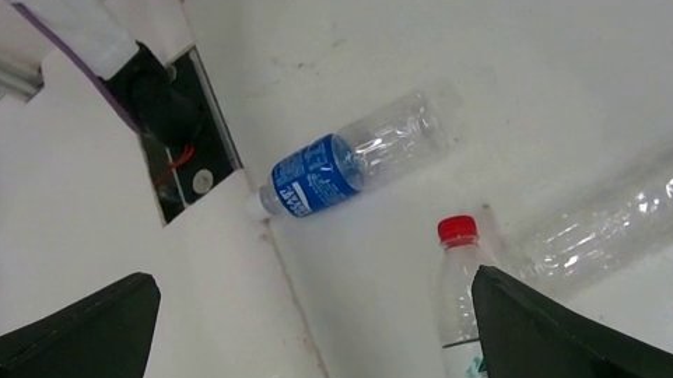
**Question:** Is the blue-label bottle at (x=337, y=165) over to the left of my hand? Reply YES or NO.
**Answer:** NO

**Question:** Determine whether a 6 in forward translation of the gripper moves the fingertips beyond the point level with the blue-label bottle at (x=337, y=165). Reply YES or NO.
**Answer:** NO

